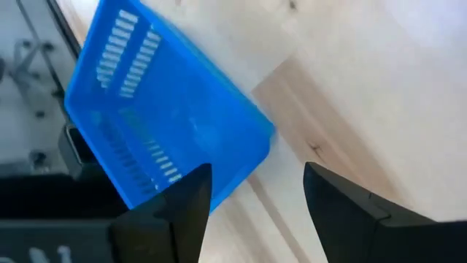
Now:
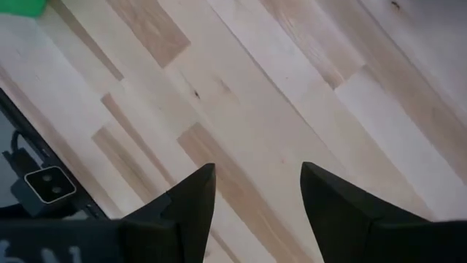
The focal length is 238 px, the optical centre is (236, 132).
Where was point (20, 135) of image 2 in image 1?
hidden
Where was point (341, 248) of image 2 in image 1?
on the gripper
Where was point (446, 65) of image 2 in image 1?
out of view
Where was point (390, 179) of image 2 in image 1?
out of view
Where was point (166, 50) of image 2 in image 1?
out of view
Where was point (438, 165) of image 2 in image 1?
out of view
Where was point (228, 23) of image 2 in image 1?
out of view
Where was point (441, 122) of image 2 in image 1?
out of view
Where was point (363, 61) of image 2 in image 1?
out of view
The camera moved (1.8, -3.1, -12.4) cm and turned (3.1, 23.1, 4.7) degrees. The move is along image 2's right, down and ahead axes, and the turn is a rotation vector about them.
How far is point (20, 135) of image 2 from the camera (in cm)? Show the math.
Same point in image 1: hidden, so can't triangulate
Estimated depth ≈ 31.5 cm
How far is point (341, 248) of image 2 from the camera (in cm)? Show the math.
Same point in image 1: it moves with the camera, so can't triangulate
Estimated depth ≈ 7.2 cm
